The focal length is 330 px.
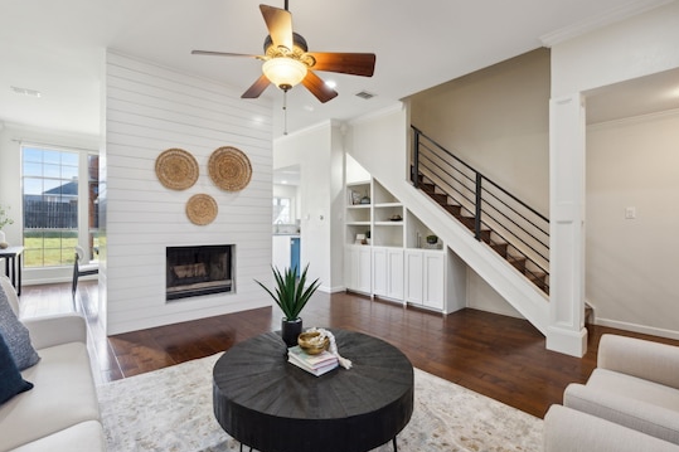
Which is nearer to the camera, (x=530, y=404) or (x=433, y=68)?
(x=530, y=404)

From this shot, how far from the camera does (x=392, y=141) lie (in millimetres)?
5291

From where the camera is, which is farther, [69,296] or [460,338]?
[69,296]

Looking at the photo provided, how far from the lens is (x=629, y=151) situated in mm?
4144

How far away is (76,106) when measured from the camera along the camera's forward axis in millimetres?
4961

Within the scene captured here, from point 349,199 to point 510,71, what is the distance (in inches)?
120

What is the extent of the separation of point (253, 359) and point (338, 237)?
13.3 ft

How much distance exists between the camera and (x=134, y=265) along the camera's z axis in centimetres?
359

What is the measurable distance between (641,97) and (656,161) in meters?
0.92

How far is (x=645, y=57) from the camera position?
284 centimetres

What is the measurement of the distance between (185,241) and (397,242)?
3.37 meters

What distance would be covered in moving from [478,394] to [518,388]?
1.25 feet

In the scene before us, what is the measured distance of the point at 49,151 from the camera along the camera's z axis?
6.28 metres

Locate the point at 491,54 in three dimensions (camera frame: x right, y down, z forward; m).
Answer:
(1.61, -1.83, 3.57)

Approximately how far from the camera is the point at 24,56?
3428 millimetres

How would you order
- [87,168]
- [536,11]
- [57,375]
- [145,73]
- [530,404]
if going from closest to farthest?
[57,375] < [530,404] < [536,11] < [145,73] < [87,168]

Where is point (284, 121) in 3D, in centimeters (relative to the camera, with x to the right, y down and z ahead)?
(-101, -188, 579)

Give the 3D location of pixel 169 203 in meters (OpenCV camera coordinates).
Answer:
(-2.07, -0.28, 3.84)

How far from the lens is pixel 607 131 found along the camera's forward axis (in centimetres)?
426

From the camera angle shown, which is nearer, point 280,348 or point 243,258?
point 280,348

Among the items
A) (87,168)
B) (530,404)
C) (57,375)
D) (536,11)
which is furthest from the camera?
(87,168)

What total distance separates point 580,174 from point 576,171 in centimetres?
4

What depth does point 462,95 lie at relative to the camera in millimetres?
5164
